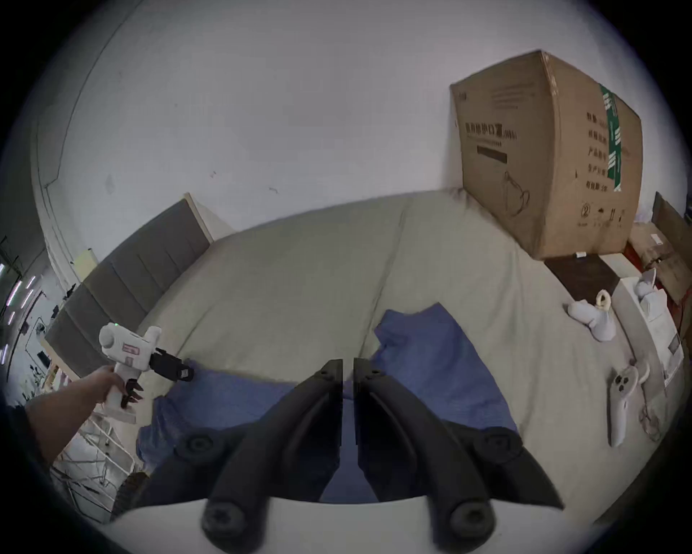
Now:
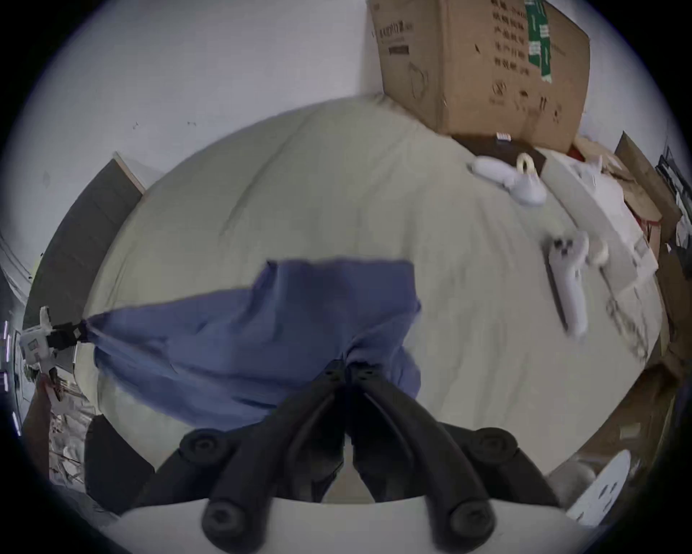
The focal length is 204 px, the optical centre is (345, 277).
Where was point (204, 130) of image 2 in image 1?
[284, 199]
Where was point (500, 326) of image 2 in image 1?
[575, 448]
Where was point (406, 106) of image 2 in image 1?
[495, 214]
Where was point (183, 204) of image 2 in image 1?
[279, 294]
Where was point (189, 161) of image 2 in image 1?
[268, 229]
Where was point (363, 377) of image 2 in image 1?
on the gripper
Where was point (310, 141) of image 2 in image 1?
[423, 257]
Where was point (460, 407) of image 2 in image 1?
out of view
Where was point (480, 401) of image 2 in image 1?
out of view
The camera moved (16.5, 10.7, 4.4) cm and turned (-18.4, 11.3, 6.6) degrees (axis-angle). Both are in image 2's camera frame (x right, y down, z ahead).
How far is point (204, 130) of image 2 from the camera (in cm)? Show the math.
Same point in image 1: (284, 199)
Lens distortion: too large to triangulate
Depth by eye ≈ 68.7 cm
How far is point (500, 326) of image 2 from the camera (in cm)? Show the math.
Same point in image 1: (575, 448)
Lens distortion: too large to triangulate
Depth by eye ≈ 15.6 cm
